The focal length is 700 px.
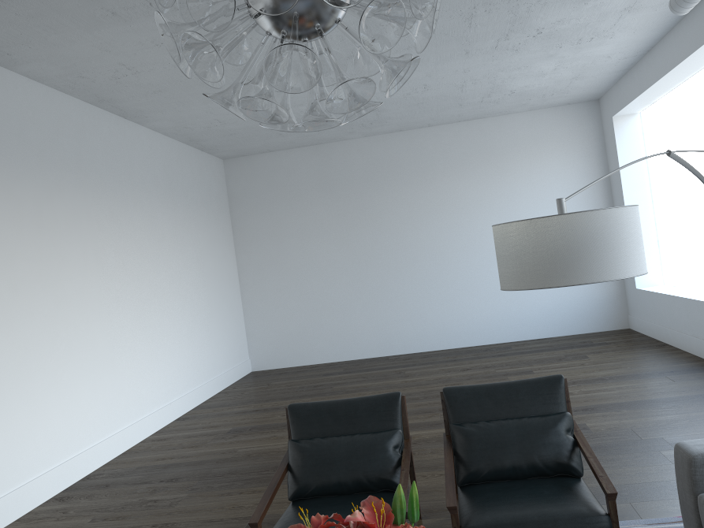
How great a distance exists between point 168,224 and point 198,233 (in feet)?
3.21

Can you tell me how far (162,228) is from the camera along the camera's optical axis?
7.84 m

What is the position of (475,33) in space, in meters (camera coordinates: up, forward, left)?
(1.98, 5.98, -1.06)

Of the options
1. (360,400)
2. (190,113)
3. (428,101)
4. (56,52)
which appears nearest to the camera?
(360,400)

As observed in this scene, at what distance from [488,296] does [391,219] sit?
5.85 ft

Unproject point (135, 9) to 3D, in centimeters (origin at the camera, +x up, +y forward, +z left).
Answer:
(165, 448, 140)

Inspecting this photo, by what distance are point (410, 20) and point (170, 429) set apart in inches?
248

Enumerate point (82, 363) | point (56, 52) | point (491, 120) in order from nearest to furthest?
point (56, 52) → point (82, 363) → point (491, 120)

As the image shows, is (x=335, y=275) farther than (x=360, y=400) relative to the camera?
Yes

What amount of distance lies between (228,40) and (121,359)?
5758mm

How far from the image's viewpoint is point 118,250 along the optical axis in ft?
22.0

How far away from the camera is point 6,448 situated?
4.70 meters

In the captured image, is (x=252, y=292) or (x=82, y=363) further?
(x=252, y=292)

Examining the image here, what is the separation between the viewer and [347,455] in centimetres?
349

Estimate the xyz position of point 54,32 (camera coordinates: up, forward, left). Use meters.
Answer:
(1.56, 4.69, 2.01)

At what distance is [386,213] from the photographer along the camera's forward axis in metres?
10.2

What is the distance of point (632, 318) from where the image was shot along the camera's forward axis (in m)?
9.57

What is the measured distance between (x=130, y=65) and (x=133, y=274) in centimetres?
225

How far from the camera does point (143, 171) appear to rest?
753 centimetres

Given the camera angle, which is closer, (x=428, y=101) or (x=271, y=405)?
(x=271, y=405)

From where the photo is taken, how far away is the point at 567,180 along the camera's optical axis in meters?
9.88

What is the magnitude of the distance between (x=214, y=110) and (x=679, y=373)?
5.30 m

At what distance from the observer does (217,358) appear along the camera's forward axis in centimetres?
914
